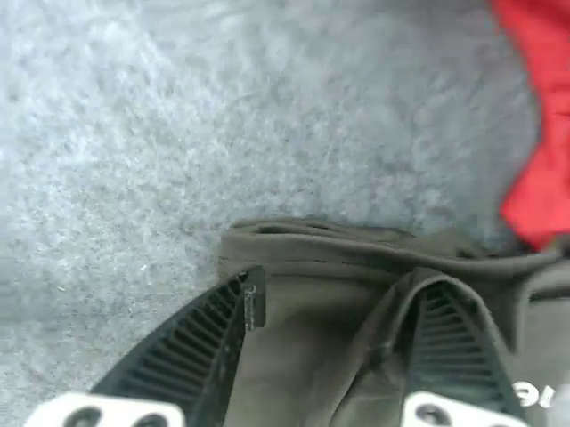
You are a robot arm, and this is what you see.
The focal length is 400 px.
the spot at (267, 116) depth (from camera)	15.4 centimetres
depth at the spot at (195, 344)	9.5 centimetres
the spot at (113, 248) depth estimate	16.6 centimetres
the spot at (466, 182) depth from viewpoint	16.9 centimetres
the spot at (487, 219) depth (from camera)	17.5 centimetres
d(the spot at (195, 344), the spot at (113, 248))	8.8 centimetres
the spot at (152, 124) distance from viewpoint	15.1 centimetres
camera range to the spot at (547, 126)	15.9 centimetres
